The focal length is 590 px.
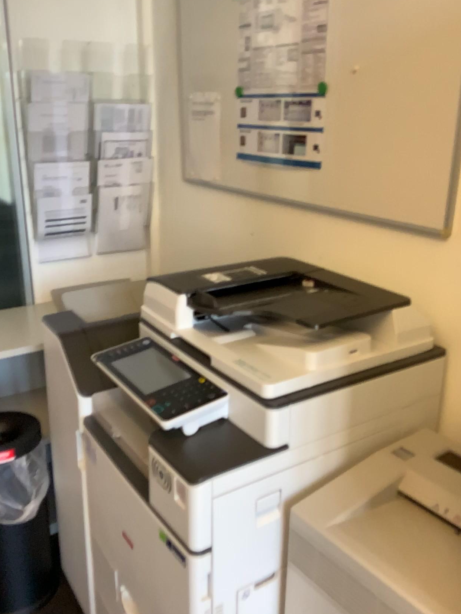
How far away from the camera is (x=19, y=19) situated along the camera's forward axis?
2.06m

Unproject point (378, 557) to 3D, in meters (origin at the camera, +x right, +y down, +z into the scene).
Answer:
(0.25, 0.42, 1.01)

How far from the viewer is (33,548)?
1.90 meters

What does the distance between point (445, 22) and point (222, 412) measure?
933mm

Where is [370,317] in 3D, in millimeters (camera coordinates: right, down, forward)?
(299, 23, 1263)

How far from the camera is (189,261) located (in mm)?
2401

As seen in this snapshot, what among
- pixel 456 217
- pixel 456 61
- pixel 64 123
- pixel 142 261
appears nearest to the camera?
pixel 456 61

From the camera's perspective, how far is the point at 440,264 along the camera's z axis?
53.6 inches

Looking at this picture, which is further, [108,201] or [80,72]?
[108,201]

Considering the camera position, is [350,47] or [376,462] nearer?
[376,462]

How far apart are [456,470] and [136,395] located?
2.56 feet

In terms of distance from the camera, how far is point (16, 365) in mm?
2339

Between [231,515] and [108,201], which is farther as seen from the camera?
[108,201]

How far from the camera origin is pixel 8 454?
1.73m

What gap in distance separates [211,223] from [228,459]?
1264mm

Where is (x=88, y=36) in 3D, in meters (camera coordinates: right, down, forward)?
(-0.53, -1.02, 2.19)

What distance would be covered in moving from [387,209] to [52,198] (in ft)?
4.35

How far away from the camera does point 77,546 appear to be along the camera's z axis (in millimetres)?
1880

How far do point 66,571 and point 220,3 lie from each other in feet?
6.35

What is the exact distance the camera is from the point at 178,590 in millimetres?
1179

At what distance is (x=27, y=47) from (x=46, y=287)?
0.89 meters

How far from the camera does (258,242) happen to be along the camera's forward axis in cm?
199

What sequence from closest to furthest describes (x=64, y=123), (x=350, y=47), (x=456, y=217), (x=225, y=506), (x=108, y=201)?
1. (x=225, y=506)
2. (x=456, y=217)
3. (x=350, y=47)
4. (x=64, y=123)
5. (x=108, y=201)
